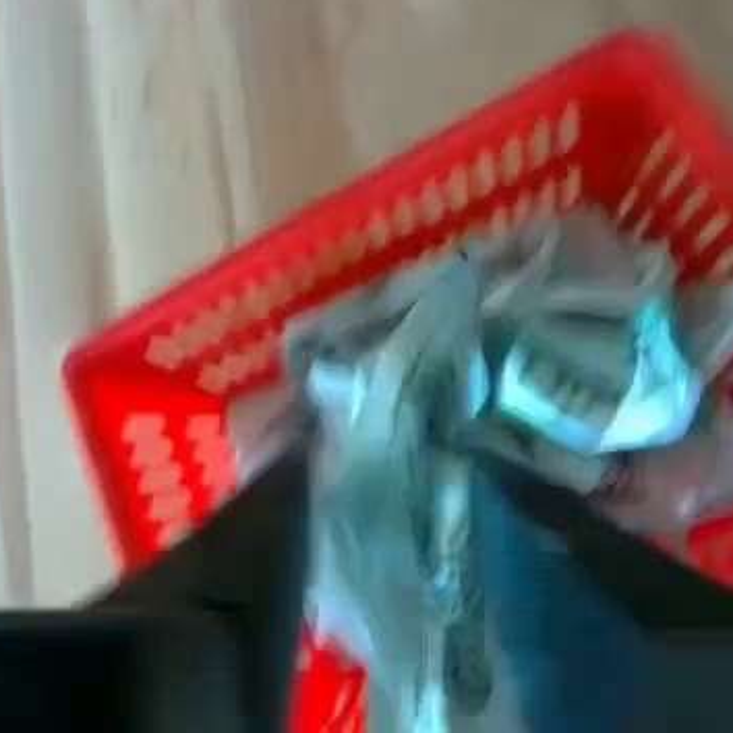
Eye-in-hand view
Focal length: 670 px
The left-right offset of the red slotted basket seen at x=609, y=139 with respect to the end effector is 1.8 inches right.
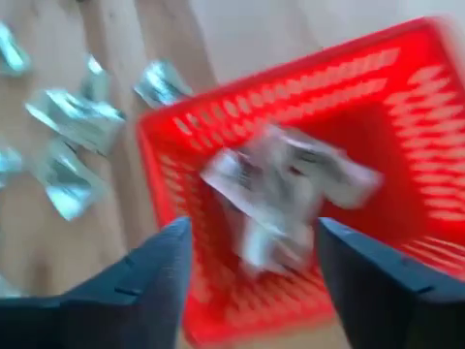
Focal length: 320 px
The left-right offset of the red basket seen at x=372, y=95 with respect to the end effector is 3.0 inches right.
